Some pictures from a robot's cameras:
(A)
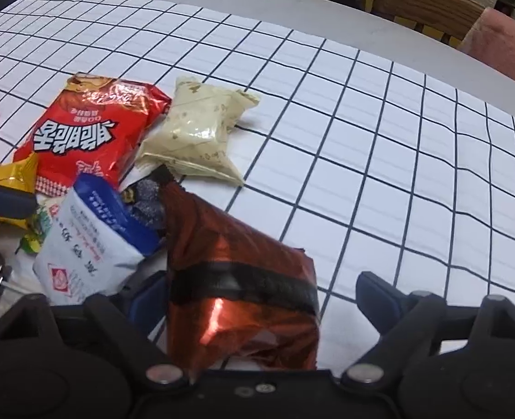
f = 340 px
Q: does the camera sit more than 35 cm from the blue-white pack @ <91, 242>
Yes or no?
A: no
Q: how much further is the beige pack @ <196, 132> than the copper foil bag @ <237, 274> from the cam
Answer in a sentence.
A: Compared with the copper foil bag @ <237, 274>, the beige pack @ <196, 132> is farther from the lens by 7.7 cm.
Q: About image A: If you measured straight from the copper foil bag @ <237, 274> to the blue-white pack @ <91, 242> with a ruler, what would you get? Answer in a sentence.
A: The copper foil bag @ <237, 274> and the blue-white pack @ <91, 242> are 8.1 cm apart.
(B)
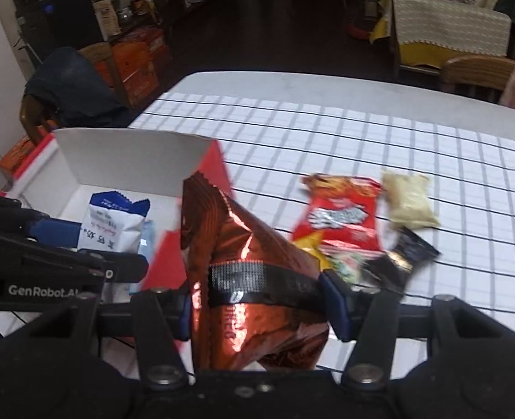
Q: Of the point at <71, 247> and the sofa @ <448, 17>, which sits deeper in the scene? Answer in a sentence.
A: In this photo, of the point at <71, 247> and the sofa @ <448, 17>, the more distant one is the sofa @ <448, 17>.
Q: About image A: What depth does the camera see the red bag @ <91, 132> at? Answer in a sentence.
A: In camera coordinates, the red bag @ <91, 132> has a depth of 21.1 cm.
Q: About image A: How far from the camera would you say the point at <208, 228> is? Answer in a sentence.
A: Relative to the camera, the point at <208, 228> sits at a depth of 12.3 cm.
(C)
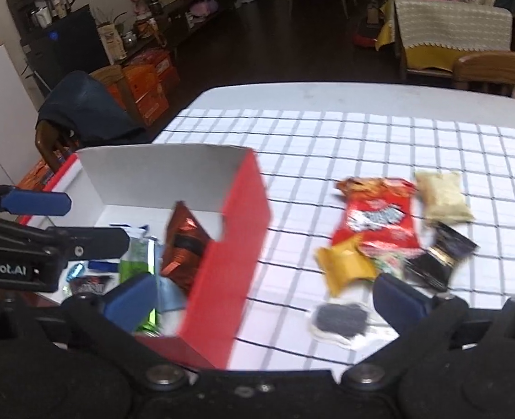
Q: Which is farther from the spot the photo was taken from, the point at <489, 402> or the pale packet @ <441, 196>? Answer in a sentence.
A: Of the point at <489, 402> and the pale packet @ <441, 196>, the one farther from the camera is the pale packet @ <441, 196>.
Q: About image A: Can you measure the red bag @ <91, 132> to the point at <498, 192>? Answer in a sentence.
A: The distance of the red bag @ <91, 132> from the point at <498, 192> is about 32.7 cm.
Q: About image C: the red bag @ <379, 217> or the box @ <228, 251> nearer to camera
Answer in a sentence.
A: Between the red bag @ <379, 217> and the box @ <228, 251>, the one more in the foreground is the box.
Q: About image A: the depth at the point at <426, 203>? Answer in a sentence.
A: The range from the camera to the point at <426, 203> is 23.3 cm.
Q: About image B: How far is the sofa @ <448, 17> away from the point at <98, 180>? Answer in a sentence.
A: Measured point to point, the sofa @ <448, 17> and the point at <98, 180> are 188.3 cm apart.
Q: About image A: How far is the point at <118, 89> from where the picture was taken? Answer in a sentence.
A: From where the picture was taken, the point at <118, 89> is about 22.7 cm away.
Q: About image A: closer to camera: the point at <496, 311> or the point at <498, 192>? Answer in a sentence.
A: Of the point at <496, 311> and the point at <498, 192>, the camera is closer to the point at <496, 311>.
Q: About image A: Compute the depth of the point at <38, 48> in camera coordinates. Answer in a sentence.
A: The point at <38, 48> appears at a camera distance of 31.1 cm.
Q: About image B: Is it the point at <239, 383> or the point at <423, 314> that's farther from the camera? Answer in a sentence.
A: Measured from the camera, the farther of the point at <239, 383> and the point at <423, 314> is the point at <423, 314>.
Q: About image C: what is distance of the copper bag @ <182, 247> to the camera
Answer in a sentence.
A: Measured from the camera, the copper bag @ <182, 247> is 32.0 cm away.
